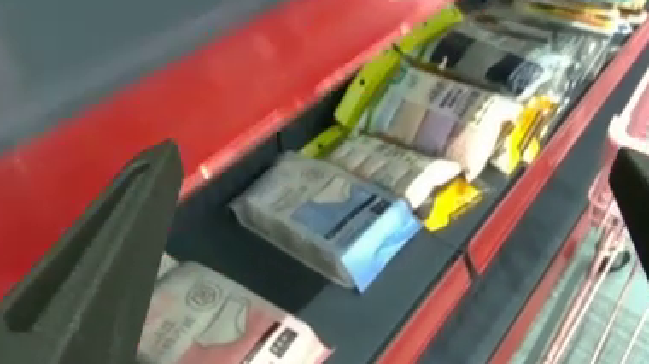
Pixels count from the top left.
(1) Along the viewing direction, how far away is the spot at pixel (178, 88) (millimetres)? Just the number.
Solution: 193
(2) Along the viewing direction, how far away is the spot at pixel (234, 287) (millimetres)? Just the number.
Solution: 591
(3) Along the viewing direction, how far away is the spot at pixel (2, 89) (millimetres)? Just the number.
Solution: 179
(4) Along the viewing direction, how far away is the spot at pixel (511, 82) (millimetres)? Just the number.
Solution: 760
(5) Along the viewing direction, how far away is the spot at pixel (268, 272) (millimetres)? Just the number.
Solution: 657
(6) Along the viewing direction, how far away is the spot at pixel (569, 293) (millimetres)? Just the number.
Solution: 1205
